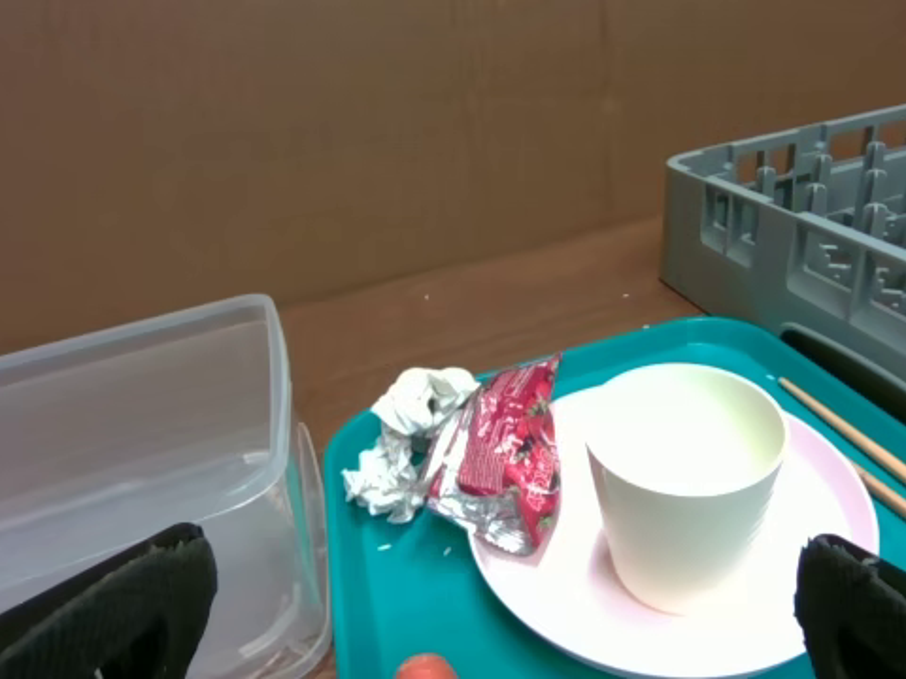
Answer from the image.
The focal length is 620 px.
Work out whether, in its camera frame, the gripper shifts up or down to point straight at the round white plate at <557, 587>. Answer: Down.
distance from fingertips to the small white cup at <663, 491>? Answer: About 12.2 cm.
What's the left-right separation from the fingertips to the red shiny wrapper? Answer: Left: 0.6 cm.
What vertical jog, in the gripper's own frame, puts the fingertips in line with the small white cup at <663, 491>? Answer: Down: 6.3 cm.
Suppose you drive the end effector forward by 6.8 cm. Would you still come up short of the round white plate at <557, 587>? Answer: Yes.
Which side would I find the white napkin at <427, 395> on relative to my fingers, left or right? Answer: Left.
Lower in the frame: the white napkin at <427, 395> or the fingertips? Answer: The fingertips.
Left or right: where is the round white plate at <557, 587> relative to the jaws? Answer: Right.
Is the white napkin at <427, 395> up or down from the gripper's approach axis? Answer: Down.
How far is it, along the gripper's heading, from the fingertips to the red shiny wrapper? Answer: About 17.3 cm.
